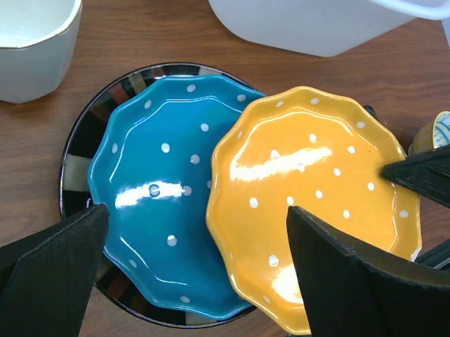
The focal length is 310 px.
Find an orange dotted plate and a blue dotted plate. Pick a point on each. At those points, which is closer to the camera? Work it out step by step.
Orange dotted plate: at (304, 146), depth ≈ 26.8 cm
Blue dotted plate: at (150, 170), depth ≈ 24.2 cm
Compare the depths: 24.2 < 26.8
Closer: blue dotted plate
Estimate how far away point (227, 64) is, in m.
0.351
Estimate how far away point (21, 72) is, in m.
0.180
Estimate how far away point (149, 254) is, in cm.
22.6
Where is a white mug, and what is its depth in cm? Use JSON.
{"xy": [18, 16], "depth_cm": 23.0}
